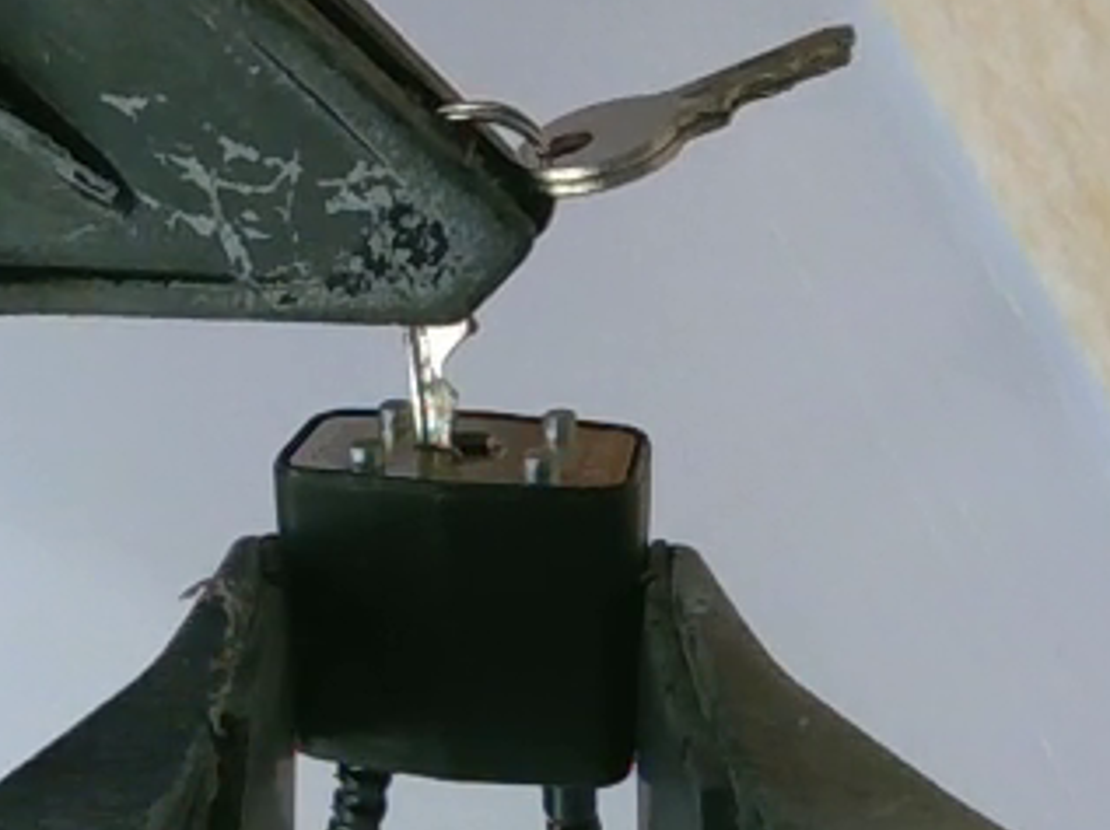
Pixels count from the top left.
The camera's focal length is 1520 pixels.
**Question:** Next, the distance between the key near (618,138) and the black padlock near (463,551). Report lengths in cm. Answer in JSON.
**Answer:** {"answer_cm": 3.9}

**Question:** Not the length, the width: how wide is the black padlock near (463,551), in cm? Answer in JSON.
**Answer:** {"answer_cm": 3.1}

